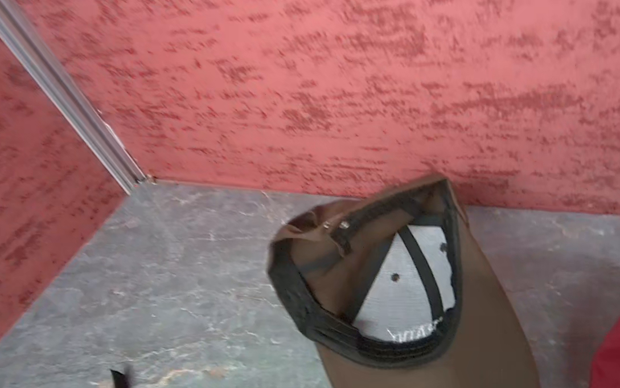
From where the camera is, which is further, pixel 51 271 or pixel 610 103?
pixel 51 271

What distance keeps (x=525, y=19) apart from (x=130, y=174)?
2.244 ft

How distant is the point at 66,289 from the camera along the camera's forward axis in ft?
1.881

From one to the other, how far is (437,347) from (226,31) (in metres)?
0.374

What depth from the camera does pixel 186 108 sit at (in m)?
0.571

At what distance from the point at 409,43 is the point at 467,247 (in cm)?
18.7

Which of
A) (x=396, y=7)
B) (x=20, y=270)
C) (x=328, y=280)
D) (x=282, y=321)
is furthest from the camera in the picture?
(x=20, y=270)

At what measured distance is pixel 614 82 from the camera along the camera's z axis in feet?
0.993

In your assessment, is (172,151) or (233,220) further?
(172,151)

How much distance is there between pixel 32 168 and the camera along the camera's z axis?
0.637 m

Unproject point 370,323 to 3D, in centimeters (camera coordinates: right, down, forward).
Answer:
(6.2, 12.2, 37.2)

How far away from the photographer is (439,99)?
38.0 centimetres

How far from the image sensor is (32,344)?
514 mm

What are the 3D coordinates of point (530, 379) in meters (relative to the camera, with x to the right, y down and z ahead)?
(0.140, 0.110, 0.228)

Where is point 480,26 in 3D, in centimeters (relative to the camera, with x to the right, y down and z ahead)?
(14.1, -12.7, 32.2)

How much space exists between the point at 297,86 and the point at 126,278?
34.6cm

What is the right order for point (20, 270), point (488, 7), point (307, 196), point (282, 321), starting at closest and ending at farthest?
point (488, 7)
point (282, 321)
point (307, 196)
point (20, 270)

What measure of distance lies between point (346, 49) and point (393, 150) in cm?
12.0

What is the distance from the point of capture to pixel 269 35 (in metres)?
0.424

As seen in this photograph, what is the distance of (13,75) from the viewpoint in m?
0.615

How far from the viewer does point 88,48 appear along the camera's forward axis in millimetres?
582

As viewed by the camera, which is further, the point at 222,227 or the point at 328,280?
the point at 222,227

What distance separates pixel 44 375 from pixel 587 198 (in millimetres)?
647
